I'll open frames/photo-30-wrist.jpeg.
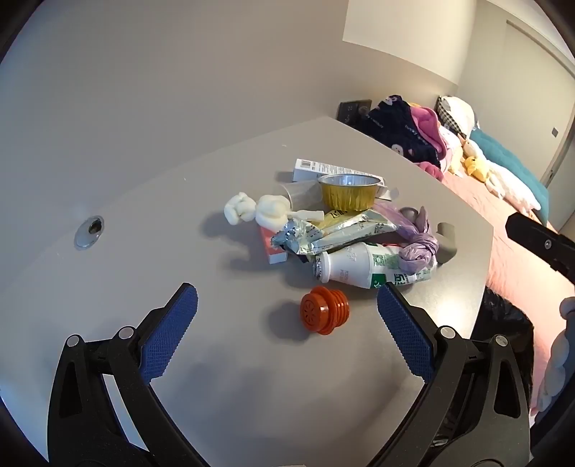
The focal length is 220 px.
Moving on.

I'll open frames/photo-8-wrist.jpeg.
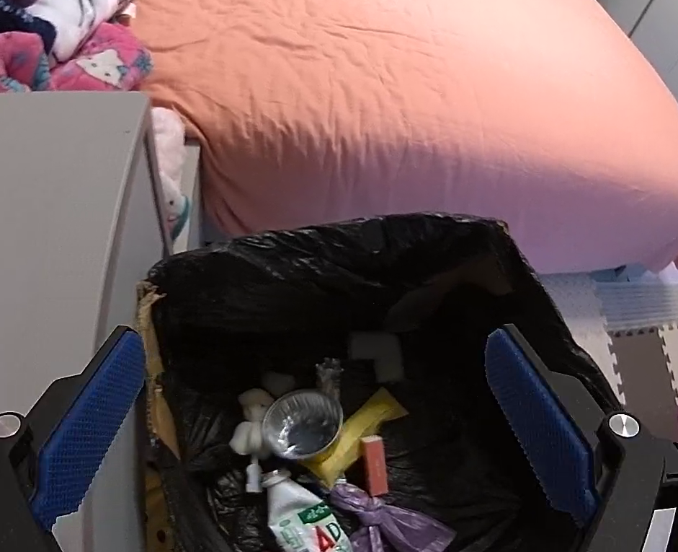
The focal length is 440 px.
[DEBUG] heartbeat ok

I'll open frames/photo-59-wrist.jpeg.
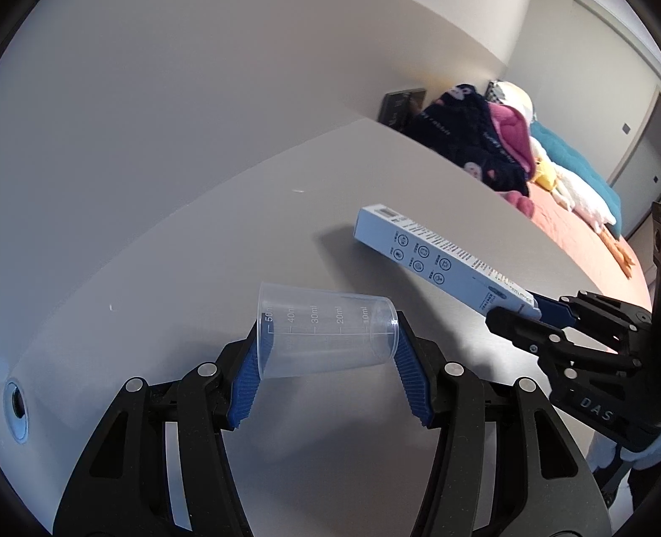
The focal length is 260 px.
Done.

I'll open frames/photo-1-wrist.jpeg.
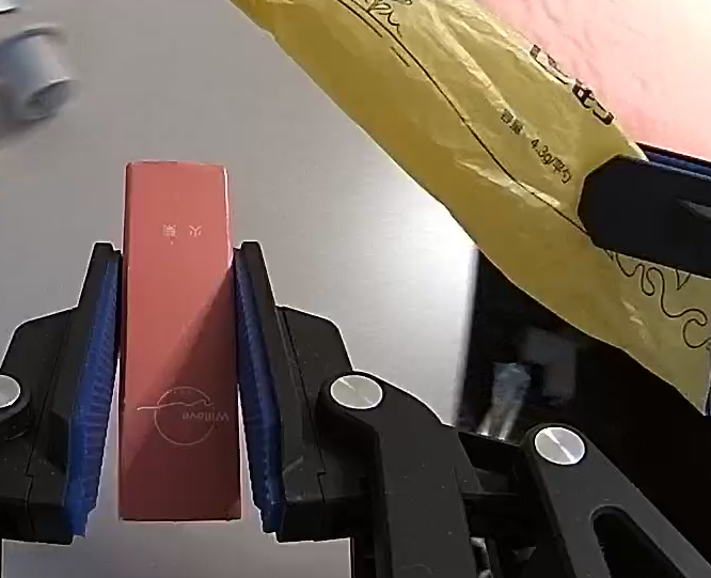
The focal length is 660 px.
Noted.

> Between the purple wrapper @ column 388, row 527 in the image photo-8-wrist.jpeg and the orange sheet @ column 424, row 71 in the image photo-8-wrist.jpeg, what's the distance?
801 mm.
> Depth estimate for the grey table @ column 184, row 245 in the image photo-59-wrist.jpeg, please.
184 mm.
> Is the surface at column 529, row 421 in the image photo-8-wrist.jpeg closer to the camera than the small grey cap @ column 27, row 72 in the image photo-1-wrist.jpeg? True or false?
True.
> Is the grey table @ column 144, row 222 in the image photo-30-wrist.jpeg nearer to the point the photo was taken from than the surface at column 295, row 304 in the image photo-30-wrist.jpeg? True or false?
False.
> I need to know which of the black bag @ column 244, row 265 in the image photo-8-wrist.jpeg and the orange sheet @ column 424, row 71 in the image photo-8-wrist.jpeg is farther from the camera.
The orange sheet.
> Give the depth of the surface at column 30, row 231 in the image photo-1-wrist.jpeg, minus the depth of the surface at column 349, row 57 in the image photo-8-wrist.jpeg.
-593 mm.
